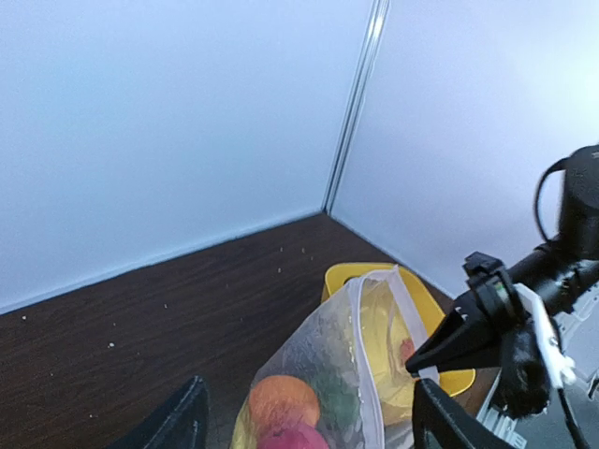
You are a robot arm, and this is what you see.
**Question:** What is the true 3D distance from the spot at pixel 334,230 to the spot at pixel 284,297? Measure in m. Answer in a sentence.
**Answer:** In the real scene, the spot at pixel 334,230 and the spot at pixel 284,297 are separated by 0.35 meters, point to point.

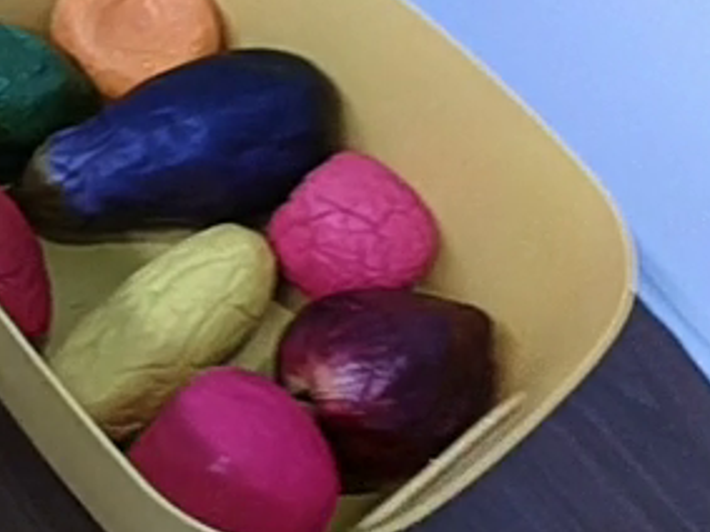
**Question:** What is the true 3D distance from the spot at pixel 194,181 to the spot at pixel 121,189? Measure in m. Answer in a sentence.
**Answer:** In the real scene, the spot at pixel 194,181 and the spot at pixel 121,189 are separated by 0.03 meters, point to point.

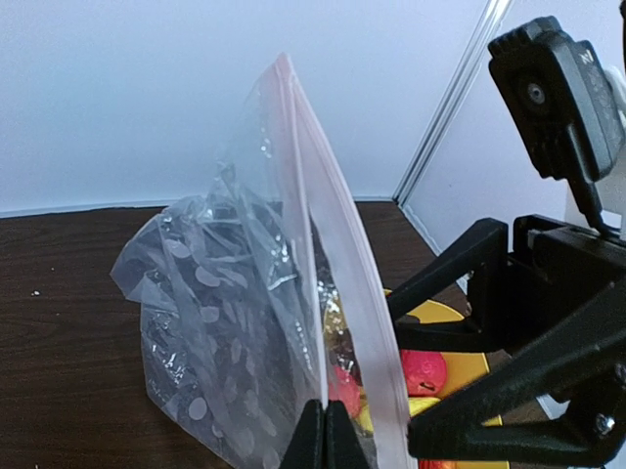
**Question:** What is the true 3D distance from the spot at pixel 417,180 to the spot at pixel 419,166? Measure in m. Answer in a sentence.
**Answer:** In the real scene, the spot at pixel 417,180 and the spot at pixel 419,166 are separated by 0.04 meters, point to point.

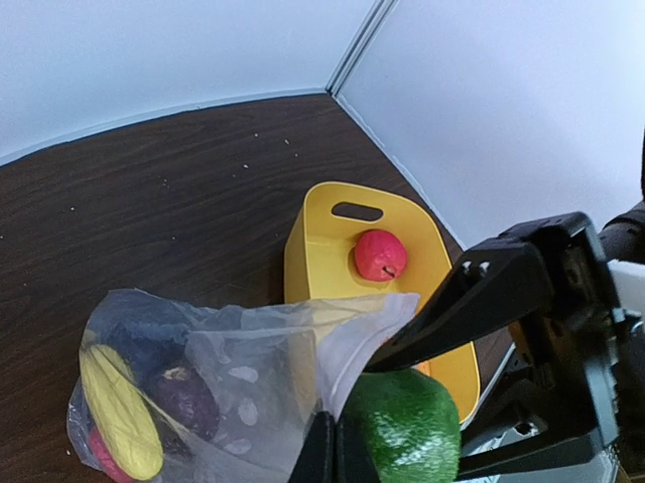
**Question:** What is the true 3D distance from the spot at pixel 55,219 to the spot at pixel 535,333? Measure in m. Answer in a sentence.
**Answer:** In the real scene, the spot at pixel 55,219 and the spot at pixel 535,333 are separated by 0.51 meters, point to point.

